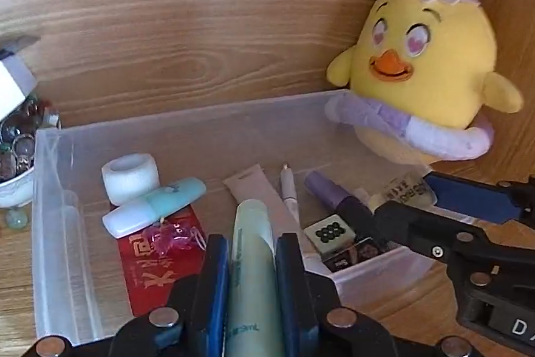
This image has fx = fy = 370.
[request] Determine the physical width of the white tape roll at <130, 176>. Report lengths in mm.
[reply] 38 mm.
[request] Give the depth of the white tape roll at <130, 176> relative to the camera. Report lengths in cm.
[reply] 23.5 cm.
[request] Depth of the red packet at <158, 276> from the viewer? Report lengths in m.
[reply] 0.185 m.
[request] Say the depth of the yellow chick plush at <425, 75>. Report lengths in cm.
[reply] 28.8 cm.
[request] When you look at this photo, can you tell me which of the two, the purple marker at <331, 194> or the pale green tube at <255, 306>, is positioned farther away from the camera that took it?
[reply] The purple marker.
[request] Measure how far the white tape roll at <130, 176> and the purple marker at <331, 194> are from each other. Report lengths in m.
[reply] 0.155 m.
